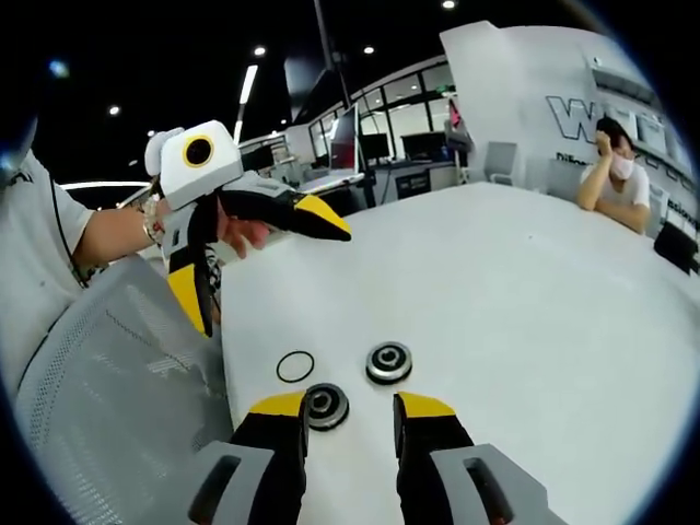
What is the depth value of the point at (376, 208)?
around 0.707 m
How much extra depth does the point at (476, 218) have over the point at (349, 310)?
around 0.201 m
From the camera, how far is the point at (540, 275)?
around 0.266 m
When you look at this photo, can you tell me which of the two, the point at (426, 148) or the point at (318, 466), is positioned farther away from the camera that took it?
the point at (426, 148)
Does the point at (322, 385) sit beyond the 0.43 m mark from the camera? Yes or no?
no
